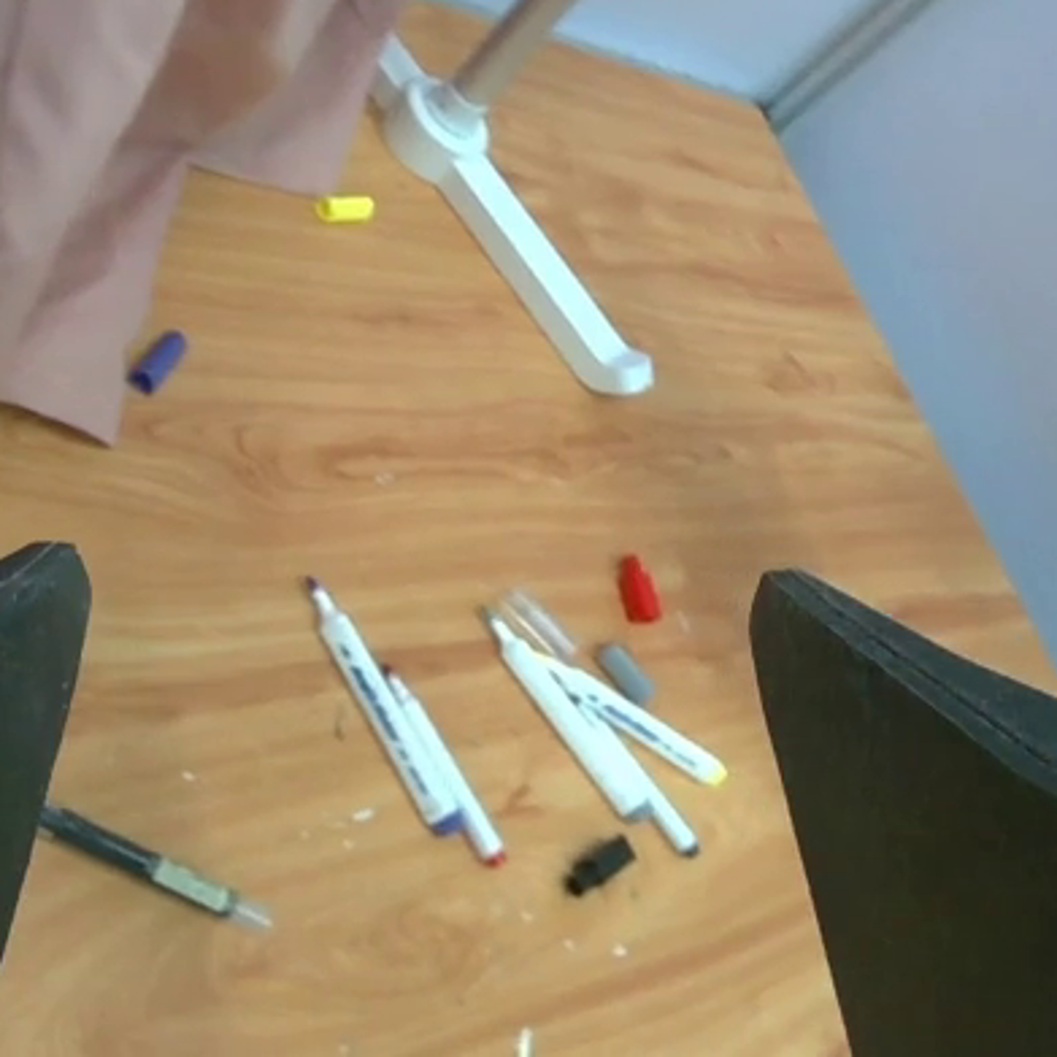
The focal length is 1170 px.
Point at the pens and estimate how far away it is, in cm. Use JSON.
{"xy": [379, 701], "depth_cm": 45.1}
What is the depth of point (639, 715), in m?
0.53
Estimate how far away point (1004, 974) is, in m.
0.08
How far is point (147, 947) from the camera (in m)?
0.36
